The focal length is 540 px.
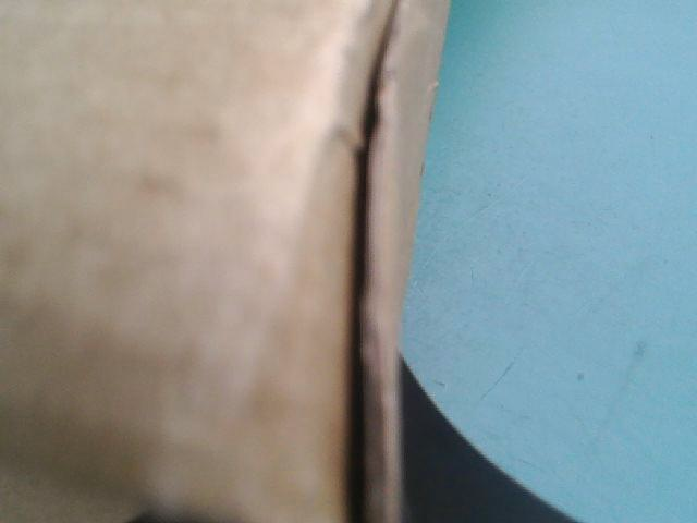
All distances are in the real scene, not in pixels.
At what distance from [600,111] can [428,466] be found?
336mm

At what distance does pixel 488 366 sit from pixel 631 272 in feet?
0.33

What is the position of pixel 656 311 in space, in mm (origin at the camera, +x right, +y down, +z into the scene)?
(169, 41, 297)

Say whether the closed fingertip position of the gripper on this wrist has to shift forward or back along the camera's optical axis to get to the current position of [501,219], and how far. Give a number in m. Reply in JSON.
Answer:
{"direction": "forward", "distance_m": 0.196}

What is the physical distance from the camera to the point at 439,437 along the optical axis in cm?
8.1

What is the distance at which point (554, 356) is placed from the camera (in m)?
0.29

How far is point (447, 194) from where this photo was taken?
1.067ft

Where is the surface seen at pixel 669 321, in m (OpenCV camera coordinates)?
(0.175, 0.046, 0.295)

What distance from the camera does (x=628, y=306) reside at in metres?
0.30

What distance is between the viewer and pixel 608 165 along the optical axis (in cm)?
33.4

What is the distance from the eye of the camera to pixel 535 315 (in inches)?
11.62

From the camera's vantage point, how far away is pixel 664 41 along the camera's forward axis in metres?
0.38

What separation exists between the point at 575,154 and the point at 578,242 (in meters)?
0.06

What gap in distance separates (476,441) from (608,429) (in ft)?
0.22

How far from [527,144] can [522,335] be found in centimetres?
12.3

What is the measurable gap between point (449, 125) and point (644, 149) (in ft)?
0.40

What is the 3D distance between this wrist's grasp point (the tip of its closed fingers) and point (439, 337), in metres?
0.18

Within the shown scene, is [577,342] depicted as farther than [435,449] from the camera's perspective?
Yes

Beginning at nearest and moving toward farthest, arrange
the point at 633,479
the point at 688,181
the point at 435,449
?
1. the point at 435,449
2. the point at 633,479
3. the point at 688,181

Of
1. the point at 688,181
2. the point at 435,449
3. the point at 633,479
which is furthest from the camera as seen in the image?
the point at 688,181

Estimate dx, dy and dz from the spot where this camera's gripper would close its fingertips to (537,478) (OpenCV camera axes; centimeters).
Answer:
(9.0, 8.5, 13.9)

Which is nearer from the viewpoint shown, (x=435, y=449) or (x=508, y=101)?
(x=435, y=449)

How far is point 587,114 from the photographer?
1.145ft

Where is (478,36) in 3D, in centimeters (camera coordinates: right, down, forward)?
(9.1, -13.8, 37.5)

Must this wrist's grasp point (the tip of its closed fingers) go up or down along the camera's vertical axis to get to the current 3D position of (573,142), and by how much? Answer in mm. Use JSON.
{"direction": "up", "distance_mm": 91}

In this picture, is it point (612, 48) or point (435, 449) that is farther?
point (612, 48)

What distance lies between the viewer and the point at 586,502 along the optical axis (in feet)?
0.84
